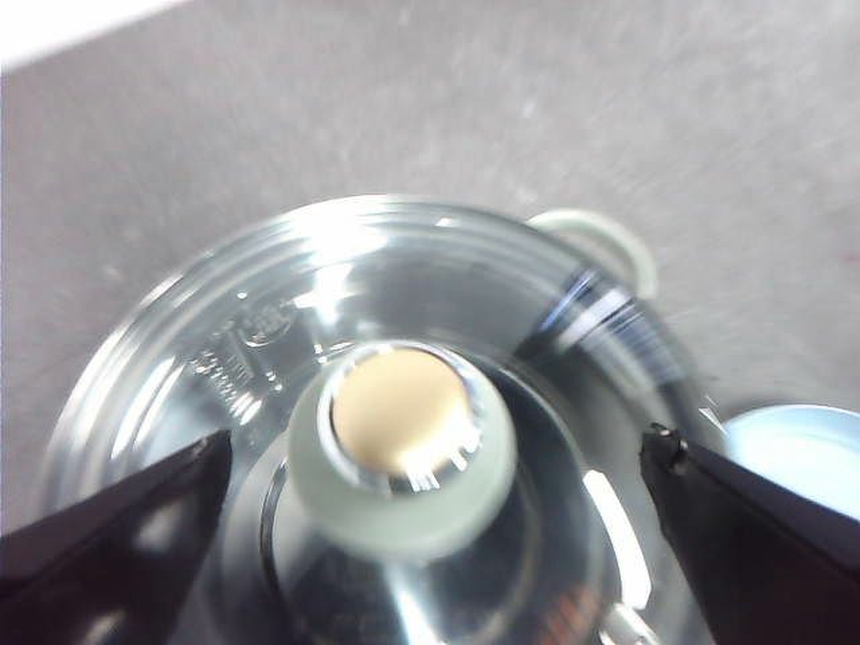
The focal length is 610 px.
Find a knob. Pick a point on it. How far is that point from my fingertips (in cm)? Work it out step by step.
Where the fingertips would meet: at (439, 446), depth ≈ 13.3 cm
Knob: at (401, 441), depth ≈ 16.9 cm
Forward = object depth − fingertip depth = 16.9 − 13.3 = 3.6 cm
Right of the fingertips ≈ -1.1 cm
Down from the fingertips ≈ 0.6 cm
Distance = √(forward² + right² + down²) = √(3.6² + (-1.1)² + 0.6²) = 3.8 cm
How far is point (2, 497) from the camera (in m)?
0.346
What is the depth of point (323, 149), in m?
0.474
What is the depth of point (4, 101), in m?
0.485
